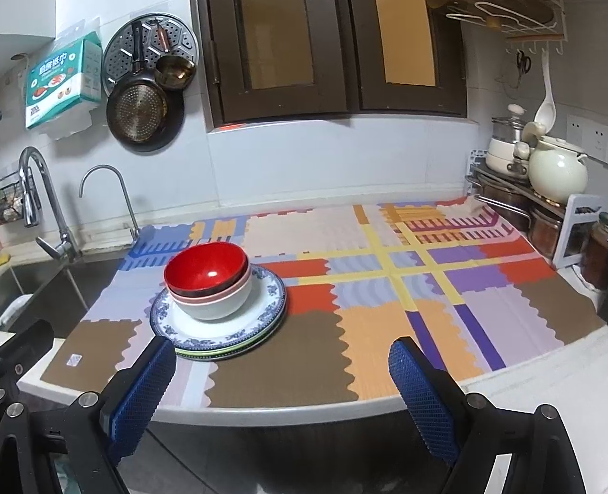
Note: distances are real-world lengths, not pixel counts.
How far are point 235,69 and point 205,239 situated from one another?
0.45 meters

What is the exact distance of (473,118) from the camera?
71.9cm

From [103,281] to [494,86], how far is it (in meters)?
1.18

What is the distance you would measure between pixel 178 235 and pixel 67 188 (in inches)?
17.35

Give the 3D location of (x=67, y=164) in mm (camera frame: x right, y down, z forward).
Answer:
(-711, -261, 652)

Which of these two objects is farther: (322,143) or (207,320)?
(322,143)

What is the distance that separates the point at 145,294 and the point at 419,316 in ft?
1.60

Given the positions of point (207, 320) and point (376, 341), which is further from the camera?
point (207, 320)

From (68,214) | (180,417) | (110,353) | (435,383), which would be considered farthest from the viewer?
(68,214)

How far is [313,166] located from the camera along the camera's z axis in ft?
2.43

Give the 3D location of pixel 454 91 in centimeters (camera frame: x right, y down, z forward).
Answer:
(46.2, -46.9, 71.1)

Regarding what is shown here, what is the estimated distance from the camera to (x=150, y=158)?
68.7 centimetres

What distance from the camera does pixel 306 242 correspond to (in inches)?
25.19

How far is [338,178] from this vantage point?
76.1cm

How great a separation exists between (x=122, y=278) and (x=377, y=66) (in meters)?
0.83

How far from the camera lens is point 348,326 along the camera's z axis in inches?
15.87

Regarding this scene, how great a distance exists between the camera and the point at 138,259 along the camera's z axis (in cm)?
63.1

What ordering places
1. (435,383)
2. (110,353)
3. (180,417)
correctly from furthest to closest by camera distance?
(110,353) > (180,417) > (435,383)

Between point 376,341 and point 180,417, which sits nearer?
point 180,417

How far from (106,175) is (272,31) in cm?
61.4

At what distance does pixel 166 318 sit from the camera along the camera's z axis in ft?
1.33

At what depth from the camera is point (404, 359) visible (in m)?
0.10

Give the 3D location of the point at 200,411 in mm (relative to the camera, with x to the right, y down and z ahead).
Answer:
(-118, 192, 287)
